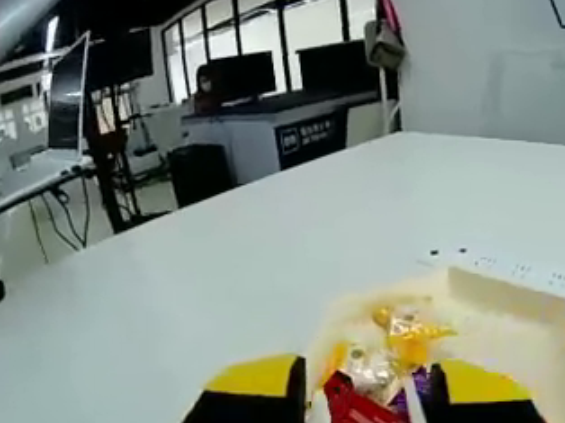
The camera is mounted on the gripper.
The real-world distance between the container near column 558, row 359 and the spot at pixel column 303, row 87 is approximately 3.571m.
In camera coordinates, the container near column 558, row 359 has a depth of 0.200m.
The camera sees the spot at pixel column 328, row 269 at a depth of 0.420m.
The spot at pixel column 344, row 26 is at a depth of 3.259m.
